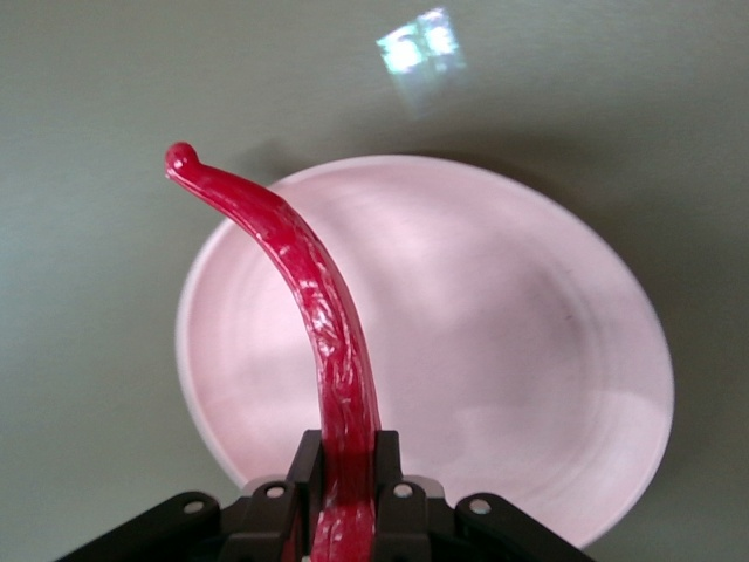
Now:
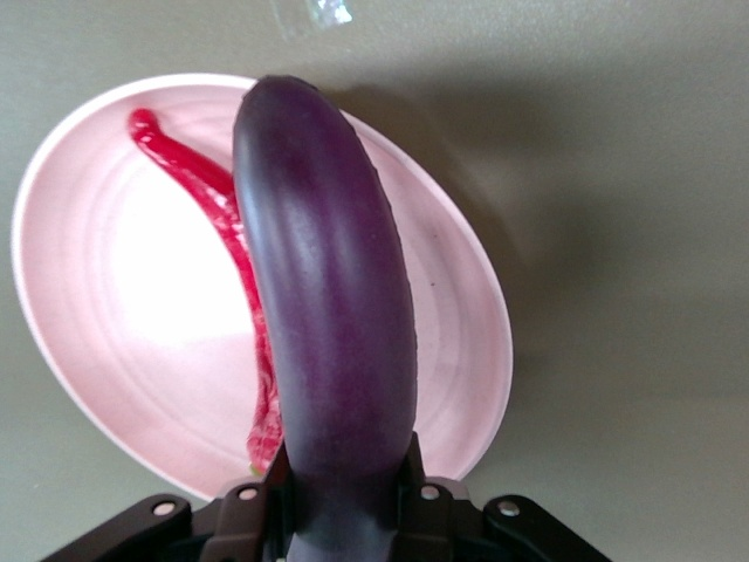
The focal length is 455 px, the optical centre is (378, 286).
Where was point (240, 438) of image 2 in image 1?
hidden
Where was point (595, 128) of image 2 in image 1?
[721, 154]
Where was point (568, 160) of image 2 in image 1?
[696, 188]
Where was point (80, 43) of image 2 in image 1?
[222, 146]
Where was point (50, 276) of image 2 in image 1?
[202, 355]
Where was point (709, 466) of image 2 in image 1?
out of view
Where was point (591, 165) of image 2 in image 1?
[721, 189]
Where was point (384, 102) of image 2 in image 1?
[506, 159]
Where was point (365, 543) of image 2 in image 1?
out of view
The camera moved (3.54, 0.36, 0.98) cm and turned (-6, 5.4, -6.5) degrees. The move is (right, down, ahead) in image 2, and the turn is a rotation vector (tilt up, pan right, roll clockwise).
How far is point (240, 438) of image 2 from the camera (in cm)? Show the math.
Match in image 1: hidden, so can't triangulate
Estimated depth ≈ 22.4 cm
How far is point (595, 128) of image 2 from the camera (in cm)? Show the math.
Match in image 1: (721, 154)
Lens distortion: small
With the camera's turn undone = (721, 154) rotated by (6, -5.4, 6.5) degrees = (682, 148)
Shift in x = 682 − 595 = 87 px
Pixels from centre = 682 − 378 = 304 px
Depth = (focal length × move right − pixels from centre × move ahead) ÷ shift = (455 × 3.54 − 304 × 0.98) ÷ 87 = (1610.7 − 297.92) ÷ 87 = 1312.78 ÷ 87 = 15.1 cm
